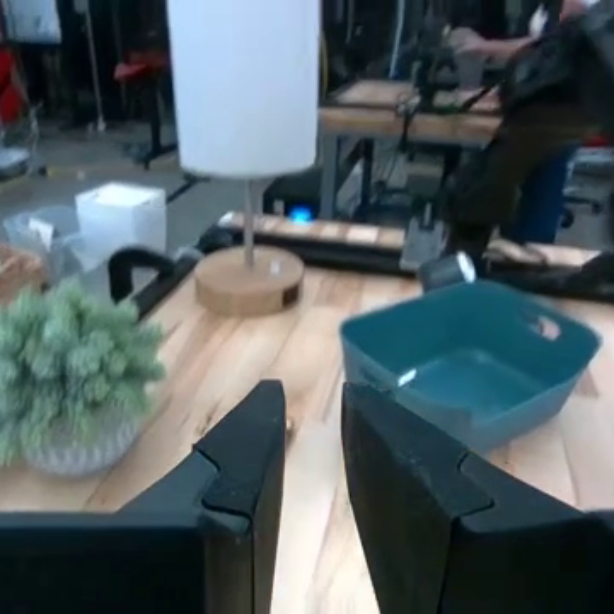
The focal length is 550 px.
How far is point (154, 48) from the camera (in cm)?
469.9
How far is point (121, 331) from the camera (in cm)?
41.6
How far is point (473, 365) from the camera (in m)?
0.56
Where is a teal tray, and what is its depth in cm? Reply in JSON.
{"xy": [476, 357], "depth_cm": 56.4}
